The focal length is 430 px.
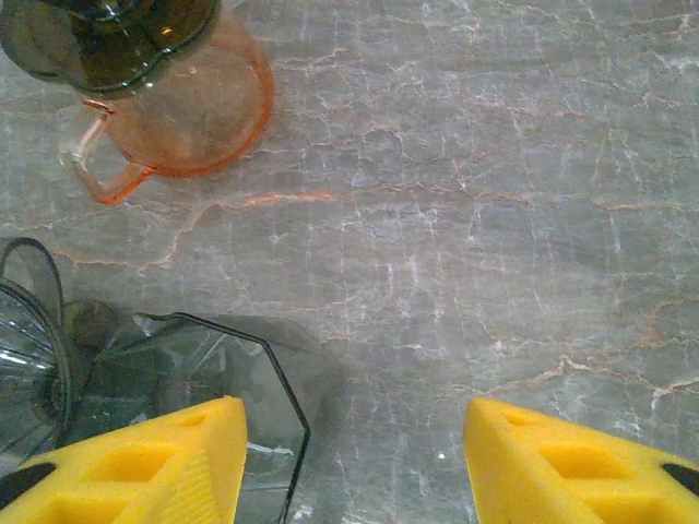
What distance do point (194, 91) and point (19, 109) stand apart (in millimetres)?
134

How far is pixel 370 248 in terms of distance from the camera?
24.2 cm

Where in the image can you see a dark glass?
[209, 372]

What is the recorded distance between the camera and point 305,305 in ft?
0.783

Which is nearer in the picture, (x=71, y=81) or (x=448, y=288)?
(x=71, y=81)

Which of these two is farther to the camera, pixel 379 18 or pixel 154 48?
pixel 379 18

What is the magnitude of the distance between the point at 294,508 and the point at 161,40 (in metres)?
0.227

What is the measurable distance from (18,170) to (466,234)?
0.927ft

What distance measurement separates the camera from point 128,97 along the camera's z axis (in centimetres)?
17.4

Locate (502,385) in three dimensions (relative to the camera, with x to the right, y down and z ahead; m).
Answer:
(0.078, 0.067, 0.222)

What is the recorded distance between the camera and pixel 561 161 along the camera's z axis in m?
0.244

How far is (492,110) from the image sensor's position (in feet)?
0.831

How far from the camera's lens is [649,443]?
0.212m

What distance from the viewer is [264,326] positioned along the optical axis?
0.238 meters

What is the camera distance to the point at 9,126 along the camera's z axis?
0.908 feet

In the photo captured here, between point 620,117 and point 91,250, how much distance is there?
32.3 centimetres

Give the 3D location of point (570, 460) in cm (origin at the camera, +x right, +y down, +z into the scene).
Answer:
(3.6, 3.4, 7.1)

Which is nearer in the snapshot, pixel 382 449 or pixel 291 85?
pixel 382 449
